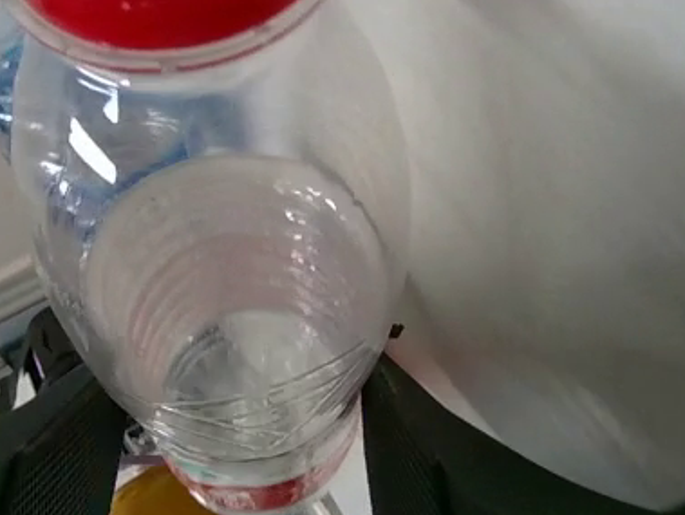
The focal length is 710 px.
### checking depth order, pixel (492, 246) or pixel (584, 85) nearer the camera?
pixel (584, 85)

### Report the point-to-point distance between pixel (405, 421) and the red-capped bottle at pixel (214, 282). Measure in cm.
~3.4 centimetres

### What's the range from the camera to pixel (187, 382) in cm?
~10.9 centimetres

### camera to the red-capped bottle at pixel (214, 282) distance pls
Measure in cm.
~10.4 centimetres

### If you measured straight from pixel (528, 93) to pixel (584, 85) with a ruler, what would you get in cm?
~0.9 centimetres

### From where this photo was taken, how far away is pixel (405, 421) in cm?
~10.0 centimetres

### Is distance camera to pixel (555, 172) smaller than 10 centimetres? Return a boolean.
true

